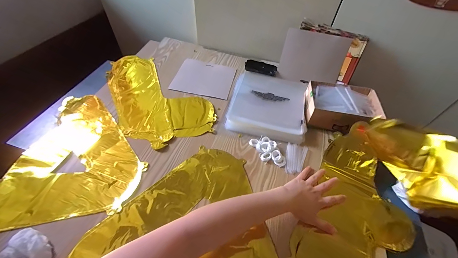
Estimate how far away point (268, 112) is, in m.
0.608
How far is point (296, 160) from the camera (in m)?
0.517
